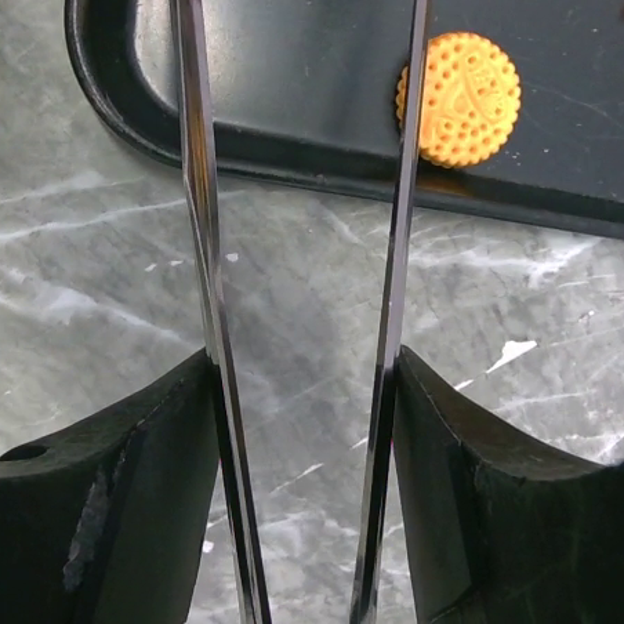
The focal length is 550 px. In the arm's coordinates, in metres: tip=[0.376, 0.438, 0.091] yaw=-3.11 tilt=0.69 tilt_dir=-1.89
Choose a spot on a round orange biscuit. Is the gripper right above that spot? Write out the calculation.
Round orange biscuit: at (471, 82)
Going straight down, the gripper lands at: (268, 299)
Error right in the image ≈ 0.074 m
Error up in the image ≈ 0.080 m
Image right, in the arm's axes = (cos(yaw), sin(yaw)) = (cos(-3.11), sin(-3.11)) = (-1.000, -0.032)
Image up, in the arm's axes = (-sin(yaw), cos(yaw)) = (0.032, -1.000)
Move = error right × image right + error up × image up = 0.074 × (-1.000, -0.032) + 0.080 × (0.032, -1.000) = (-0.071, -0.082) m
Goal = tip + move = (0.376, 0.438) + (-0.071, -0.082) = (0.305, 0.356) m
Length of the move = √((-0.071)² + (-0.082)²) = 0.108 m
Lined up (within 0.02 m)? 0.108 ≥ 0.02, so no
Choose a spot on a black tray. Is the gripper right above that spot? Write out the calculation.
Black tray: at (617, 151)
Going straight down, the gripper lands at: (268, 299)
Error right in the image ≈ 0.153 m
Error up in the image ≈ 0.056 m
Image right, in the arm's axes = (cos(yaw), sin(yaw)) = (cos(-3.11), sin(-3.11)) = (-1.000, -0.032)
Image up, in the arm's axes = (-sin(yaw), cos(yaw)) = (0.032, -1.000)
Move = error right × image right + error up × image up = 0.153 × (-1.000, -0.032) + 0.056 × (0.032, -1.000) = (-0.151, -0.061) m
Goal = tip + move = (0.376, 0.438) + (-0.151, -0.061) = (0.225, 0.377) m
Length of the move = √((-0.151)² + (-0.061)²) = 0.163 m
Lined up (within 0.02 m)? 0.163 ≥ 0.02, so no
